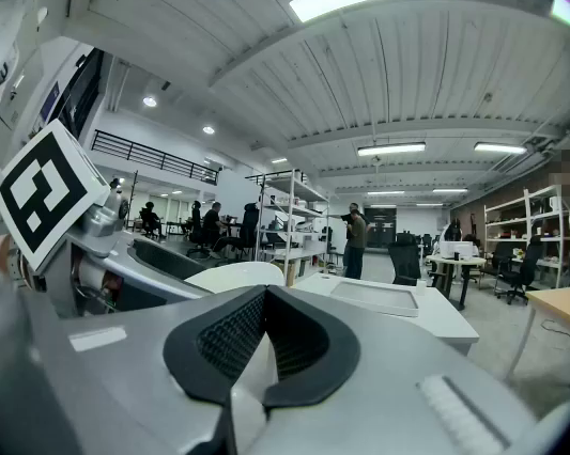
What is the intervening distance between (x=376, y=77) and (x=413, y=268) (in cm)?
209.1

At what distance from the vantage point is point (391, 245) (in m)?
1.647

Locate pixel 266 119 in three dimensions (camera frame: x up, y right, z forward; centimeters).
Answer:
(163.4, -25.5, 210.6)

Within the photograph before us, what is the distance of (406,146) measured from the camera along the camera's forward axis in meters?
1.881

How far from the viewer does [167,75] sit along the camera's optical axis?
0.988 meters

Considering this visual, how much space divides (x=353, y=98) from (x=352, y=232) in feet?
6.577

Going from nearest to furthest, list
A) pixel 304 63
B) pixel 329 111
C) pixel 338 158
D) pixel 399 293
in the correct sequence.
1. pixel 399 293
2. pixel 304 63
3. pixel 329 111
4. pixel 338 158

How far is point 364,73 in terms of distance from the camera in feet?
3.758

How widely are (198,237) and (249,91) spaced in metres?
2.423

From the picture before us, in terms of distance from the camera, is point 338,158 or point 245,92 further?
point 338,158

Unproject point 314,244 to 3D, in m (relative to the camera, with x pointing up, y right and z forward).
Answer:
(-0.338, 0.606, 3.260)

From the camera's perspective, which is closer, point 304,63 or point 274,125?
point 304,63

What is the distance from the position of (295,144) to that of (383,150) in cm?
143.5

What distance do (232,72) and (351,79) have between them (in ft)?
4.049

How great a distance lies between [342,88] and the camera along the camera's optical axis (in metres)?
1.412

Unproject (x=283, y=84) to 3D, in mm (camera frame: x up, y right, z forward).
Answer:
(1619, 17, 1439)

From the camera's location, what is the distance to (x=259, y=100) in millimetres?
1711

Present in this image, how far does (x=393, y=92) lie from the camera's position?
1.306 metres

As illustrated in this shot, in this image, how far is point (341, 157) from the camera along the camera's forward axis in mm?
3229

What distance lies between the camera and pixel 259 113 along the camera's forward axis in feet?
6.469

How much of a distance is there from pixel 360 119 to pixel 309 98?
828mm

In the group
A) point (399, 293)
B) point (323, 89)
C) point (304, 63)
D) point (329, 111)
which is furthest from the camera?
point (329, 111)

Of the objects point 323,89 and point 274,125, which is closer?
point 323,89
